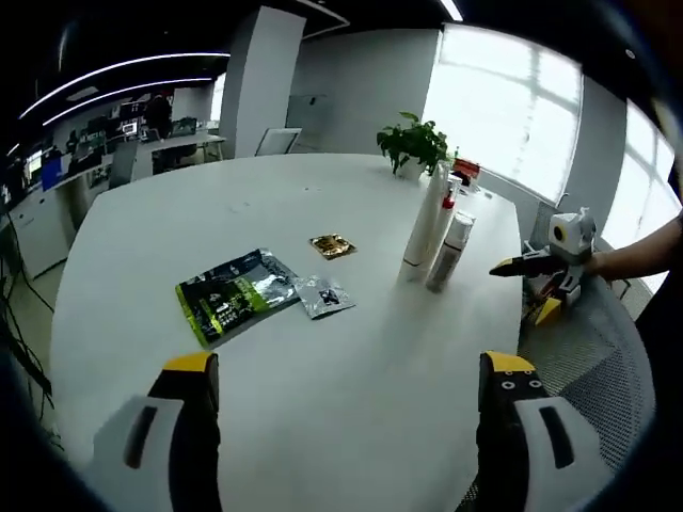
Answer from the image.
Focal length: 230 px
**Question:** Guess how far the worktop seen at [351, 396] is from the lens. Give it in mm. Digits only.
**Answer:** 182

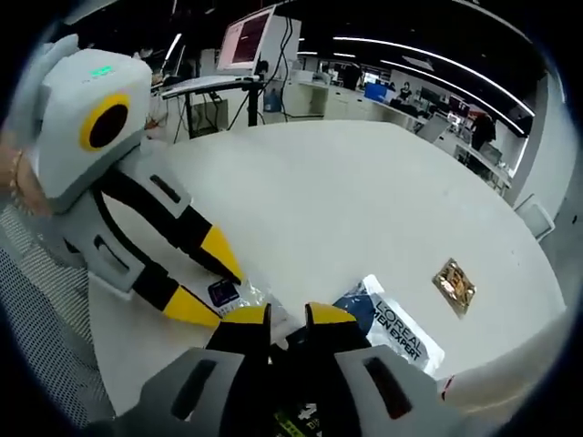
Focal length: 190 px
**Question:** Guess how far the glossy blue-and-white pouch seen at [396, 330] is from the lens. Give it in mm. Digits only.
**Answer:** 123

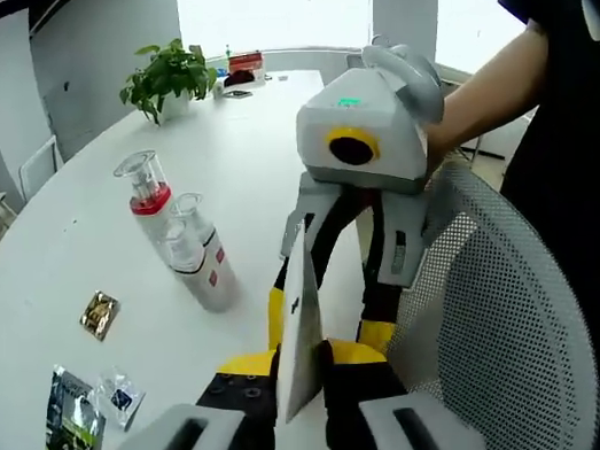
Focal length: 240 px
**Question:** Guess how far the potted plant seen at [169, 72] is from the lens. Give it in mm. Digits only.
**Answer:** 637

